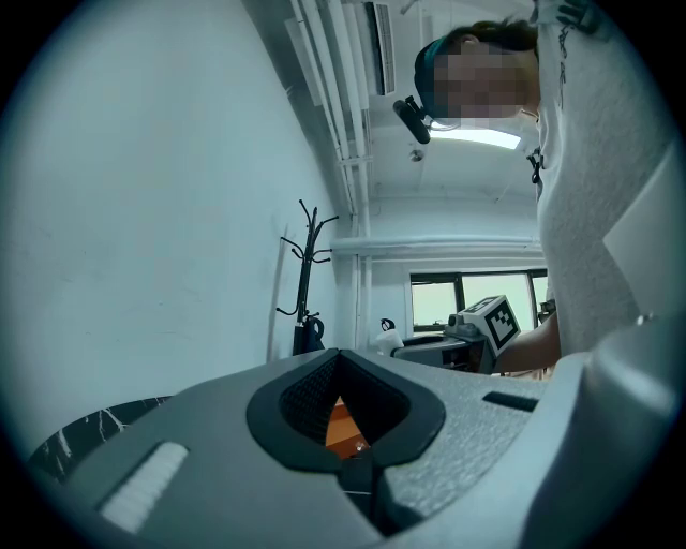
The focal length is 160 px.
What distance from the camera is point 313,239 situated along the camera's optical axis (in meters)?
1.001

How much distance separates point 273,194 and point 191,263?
0.673m

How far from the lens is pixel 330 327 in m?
2.117

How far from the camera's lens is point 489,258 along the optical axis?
215.9 cm

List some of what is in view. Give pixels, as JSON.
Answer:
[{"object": "orange box", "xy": [345, 428]}]

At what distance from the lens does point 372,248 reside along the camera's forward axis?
2.217 meters

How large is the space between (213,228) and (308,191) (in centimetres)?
112.3

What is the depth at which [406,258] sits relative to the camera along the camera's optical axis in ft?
8.180

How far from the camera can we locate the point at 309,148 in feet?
4.816

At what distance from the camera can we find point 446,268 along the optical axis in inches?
94.15

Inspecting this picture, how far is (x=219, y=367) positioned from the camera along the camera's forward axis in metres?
0.498

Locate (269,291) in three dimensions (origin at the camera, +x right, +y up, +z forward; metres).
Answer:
(-0.413, -0.130, 0.891)

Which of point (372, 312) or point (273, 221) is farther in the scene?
point (372, 312)

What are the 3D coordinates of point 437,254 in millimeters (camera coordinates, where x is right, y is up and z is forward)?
(1545, 226, 2325)

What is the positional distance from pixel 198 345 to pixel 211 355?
74 millimetres

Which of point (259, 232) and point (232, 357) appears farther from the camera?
point (259, 232)

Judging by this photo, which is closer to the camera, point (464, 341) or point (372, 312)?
point (464, 341)

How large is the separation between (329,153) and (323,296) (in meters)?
2.173
